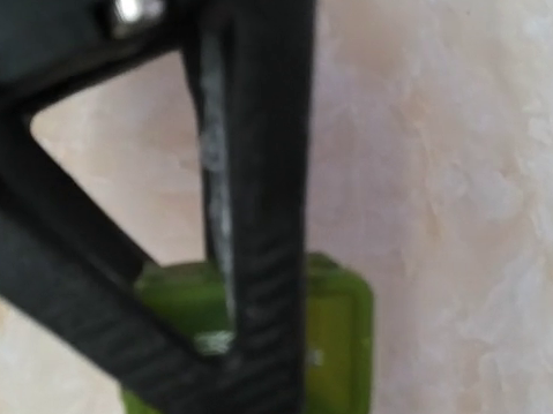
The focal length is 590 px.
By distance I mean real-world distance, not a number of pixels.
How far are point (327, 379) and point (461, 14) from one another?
25.0cm

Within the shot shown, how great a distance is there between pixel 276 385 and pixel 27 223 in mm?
41

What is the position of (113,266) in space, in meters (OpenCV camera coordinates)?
(-0.030, 0.011, 0.106)

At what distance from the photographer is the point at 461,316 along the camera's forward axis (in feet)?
0.810

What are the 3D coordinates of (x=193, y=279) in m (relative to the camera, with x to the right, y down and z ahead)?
(-0.013, 0.011, 0.092)

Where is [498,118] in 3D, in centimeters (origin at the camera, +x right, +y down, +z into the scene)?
(11.0, -4.4, 28.0)

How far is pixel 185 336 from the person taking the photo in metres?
0.083

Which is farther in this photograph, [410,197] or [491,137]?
[491,137]

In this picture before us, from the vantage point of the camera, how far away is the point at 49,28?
57 millimetres

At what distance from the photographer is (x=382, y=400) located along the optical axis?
22.6 centimetres

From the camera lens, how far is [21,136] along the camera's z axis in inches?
4.00

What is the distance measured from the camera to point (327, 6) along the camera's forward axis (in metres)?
0.260

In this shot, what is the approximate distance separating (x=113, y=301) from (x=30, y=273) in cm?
1.1

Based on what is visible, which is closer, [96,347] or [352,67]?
[96,347]

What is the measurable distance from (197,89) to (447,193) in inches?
6.91

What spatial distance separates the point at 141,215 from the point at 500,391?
17.1 centimetres

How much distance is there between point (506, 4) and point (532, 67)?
0.039 meters

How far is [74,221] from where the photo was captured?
0.338 ft

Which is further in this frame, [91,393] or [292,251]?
[91,393]

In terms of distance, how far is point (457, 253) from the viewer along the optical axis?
25.4 cm

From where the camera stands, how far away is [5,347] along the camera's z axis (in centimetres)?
18.4

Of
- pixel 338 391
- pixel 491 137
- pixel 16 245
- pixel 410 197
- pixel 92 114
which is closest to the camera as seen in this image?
pixel 16 245

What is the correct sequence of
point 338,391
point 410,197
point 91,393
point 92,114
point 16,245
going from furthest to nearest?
point 410,197, point 92,114, point 91,393, point 338,391, point 16,245
